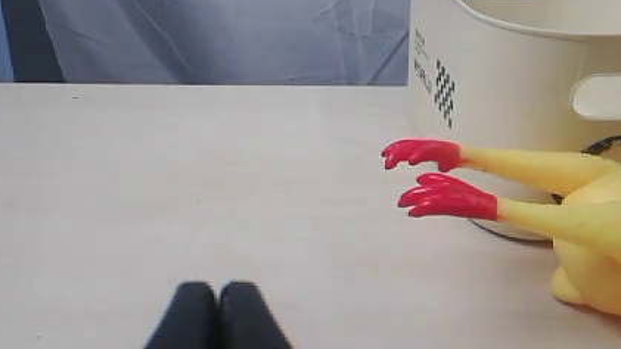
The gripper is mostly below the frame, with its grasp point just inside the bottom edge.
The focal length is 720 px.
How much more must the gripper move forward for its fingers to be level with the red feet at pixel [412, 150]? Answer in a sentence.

Measured along the approach axis, the fingertips are short of the red feet at pixel [412, 150] by 10.4 inches.

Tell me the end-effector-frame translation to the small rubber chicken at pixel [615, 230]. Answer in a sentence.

It's 7.6 inches to the right, 3.7 inches down and 8.4 inches forward in the gripper's frame.

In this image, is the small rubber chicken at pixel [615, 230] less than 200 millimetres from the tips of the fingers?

no

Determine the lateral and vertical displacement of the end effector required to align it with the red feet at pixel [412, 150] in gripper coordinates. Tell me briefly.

Move 4.2 inches to the right and 2.8 inches down.

